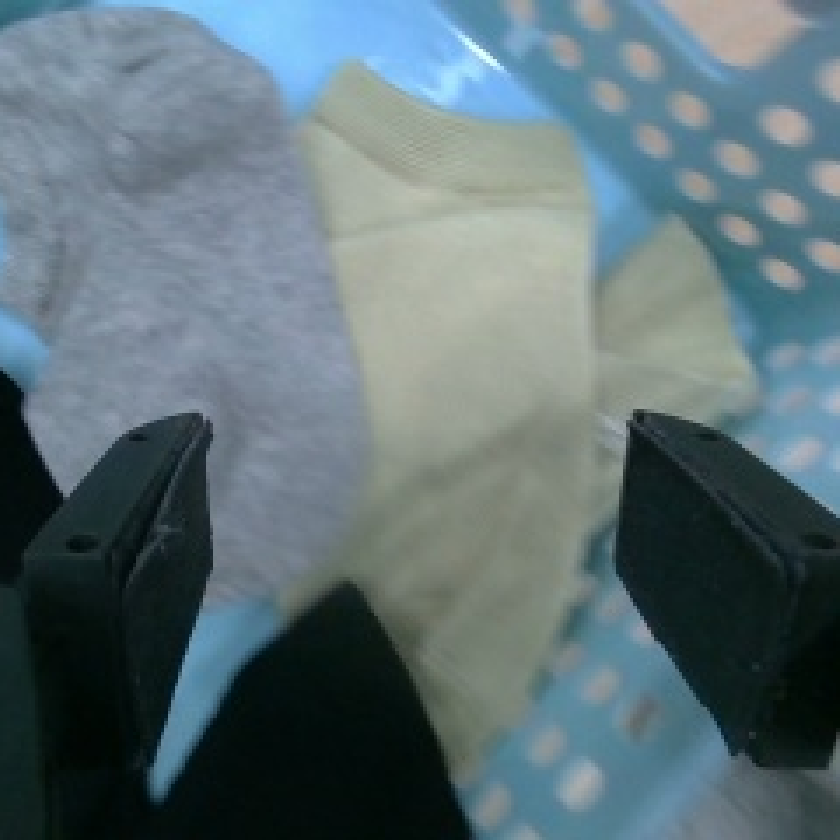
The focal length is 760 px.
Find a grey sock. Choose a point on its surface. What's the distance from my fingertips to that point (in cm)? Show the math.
Where the fingertips would meet: at (412, 463), depth ≈ 11.2 cm
Grey sock: at (117, 117), depth ≈ 16.7 cm
Forward = object depth - fingertip depth = 16.7 - 11.2 = 5.5 cm
Right of the fingertips ≈ -6.0 cm
Down from the fingertips ≈ -7.3 cm
Straight-line distance = √(forward² + right² + down²) = √(5.5² + (-6.0)² + (-7.3)²) = 10.9 cm
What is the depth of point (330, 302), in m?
0.179
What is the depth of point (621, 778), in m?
0.122
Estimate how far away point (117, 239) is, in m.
0.176
